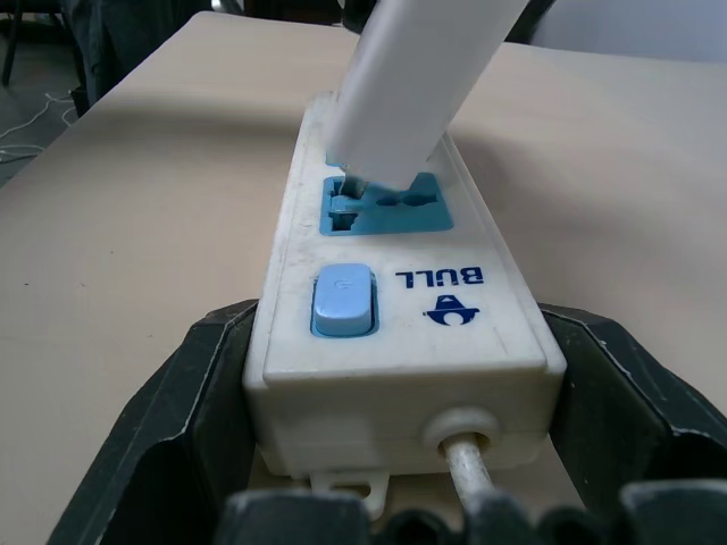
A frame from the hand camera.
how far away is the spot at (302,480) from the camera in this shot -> Estimated at 8.9 centimeters.
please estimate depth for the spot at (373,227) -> Around 10.6 centimeters.
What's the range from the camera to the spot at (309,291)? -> Estimated at 8.8 centimeters.
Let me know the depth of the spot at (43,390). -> Maybe 10.2 centimeters.
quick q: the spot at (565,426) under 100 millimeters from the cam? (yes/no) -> Yes.
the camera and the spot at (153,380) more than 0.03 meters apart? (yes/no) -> Yes.
